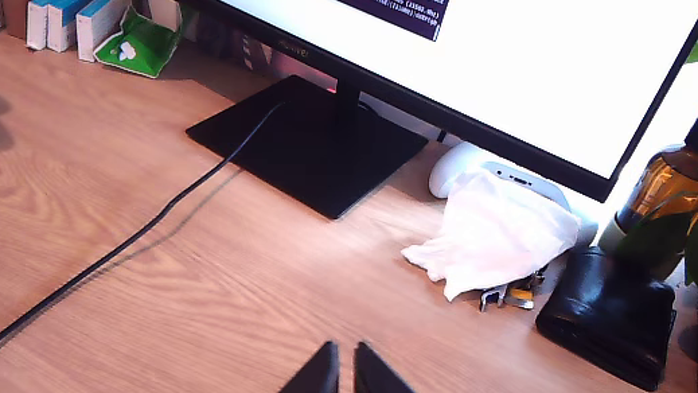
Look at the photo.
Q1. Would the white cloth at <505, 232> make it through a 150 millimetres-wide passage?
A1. yep

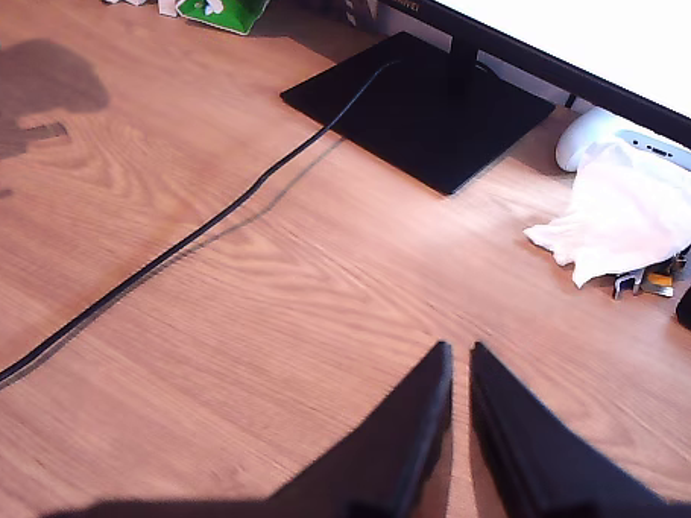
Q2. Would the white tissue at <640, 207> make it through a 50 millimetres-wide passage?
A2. nope

